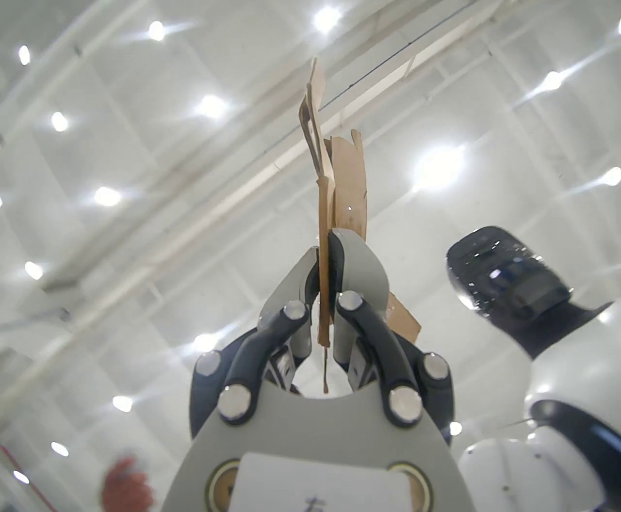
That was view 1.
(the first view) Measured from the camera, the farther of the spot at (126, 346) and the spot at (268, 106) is the spot at (126, 346).
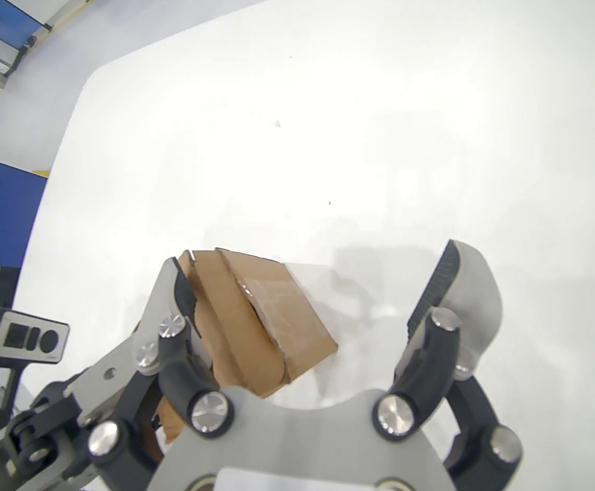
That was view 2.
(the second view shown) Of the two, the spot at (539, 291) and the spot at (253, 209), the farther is the spot at (253, 209).
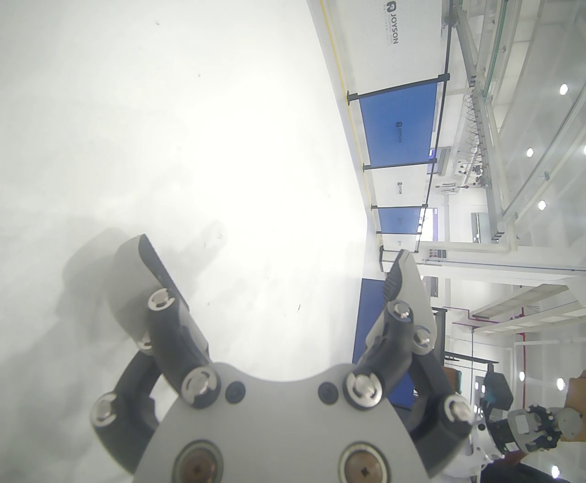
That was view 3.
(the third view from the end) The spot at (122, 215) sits 4.21 meters from the camera.
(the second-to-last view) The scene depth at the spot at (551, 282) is 0.14 meters.
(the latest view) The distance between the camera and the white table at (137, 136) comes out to 0.11 meters.
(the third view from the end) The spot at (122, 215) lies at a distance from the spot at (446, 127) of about 6.16 meters.
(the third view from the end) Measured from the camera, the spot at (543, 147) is 3.94 meters away.
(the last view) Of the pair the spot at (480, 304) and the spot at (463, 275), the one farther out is the spot at (480, 304).
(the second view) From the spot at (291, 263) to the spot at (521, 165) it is 0.17 meters.
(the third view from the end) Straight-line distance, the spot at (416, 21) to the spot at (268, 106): 3.01 meters.
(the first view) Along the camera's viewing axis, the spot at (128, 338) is 4.71 meters out.
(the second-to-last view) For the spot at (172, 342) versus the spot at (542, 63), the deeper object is the spot at (542, 63).
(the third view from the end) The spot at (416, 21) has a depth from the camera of 3.88 meters.
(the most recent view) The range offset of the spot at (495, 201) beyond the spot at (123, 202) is 5.35 meters.
